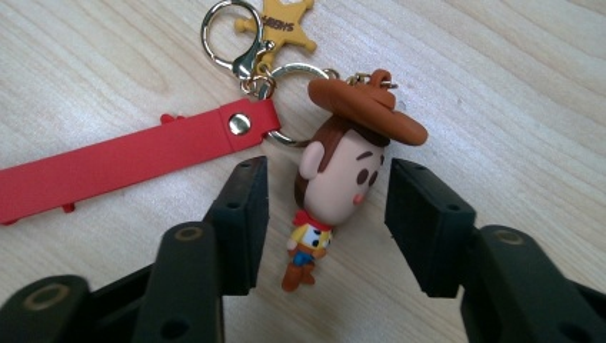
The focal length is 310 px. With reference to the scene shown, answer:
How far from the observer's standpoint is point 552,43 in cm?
11.9

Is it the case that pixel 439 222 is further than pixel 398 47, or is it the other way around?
pixel 398 47

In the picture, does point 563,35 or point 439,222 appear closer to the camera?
point 439,222

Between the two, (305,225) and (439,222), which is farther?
(305,225)

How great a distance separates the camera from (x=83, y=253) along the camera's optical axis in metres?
0.112

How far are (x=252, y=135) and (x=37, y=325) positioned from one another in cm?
7.4

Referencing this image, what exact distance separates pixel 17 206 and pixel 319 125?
0.337 feet

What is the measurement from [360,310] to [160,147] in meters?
0.094

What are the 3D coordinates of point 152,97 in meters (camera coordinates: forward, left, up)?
(0.112, 0.054, 0.026)

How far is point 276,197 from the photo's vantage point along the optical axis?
115mm

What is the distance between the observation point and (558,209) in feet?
0.398

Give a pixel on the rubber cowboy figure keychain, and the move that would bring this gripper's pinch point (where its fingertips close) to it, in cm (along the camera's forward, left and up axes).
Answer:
(336, 193), offset (-2.0, -0.1, 0.0)

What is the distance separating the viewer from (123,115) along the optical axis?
0.111 m

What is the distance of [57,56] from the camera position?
0.110m

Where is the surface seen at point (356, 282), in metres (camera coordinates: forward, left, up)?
(0.118, -0.021, -0.042)

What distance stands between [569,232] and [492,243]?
0.089m

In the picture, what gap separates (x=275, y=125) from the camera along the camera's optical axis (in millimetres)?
108

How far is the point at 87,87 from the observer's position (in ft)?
0.362
